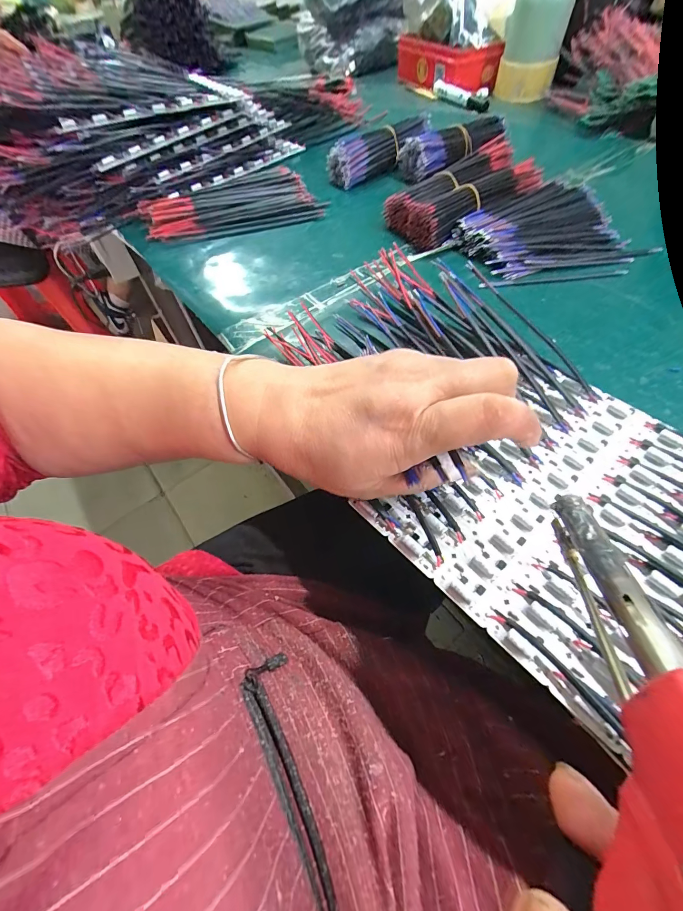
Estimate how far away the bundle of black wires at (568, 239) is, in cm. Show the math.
Endpoints: (479, 264), (658, 248)
Physical size ≈ 18.5 cm
Size in pixels = √((658 - 479)² + (264 - 248)²) = 180 px
Focal length ≈ 370 px
Distance from the camera = focal length × physical size / size in pixels = 370 × 18.5 / 180 = 38.0 cm
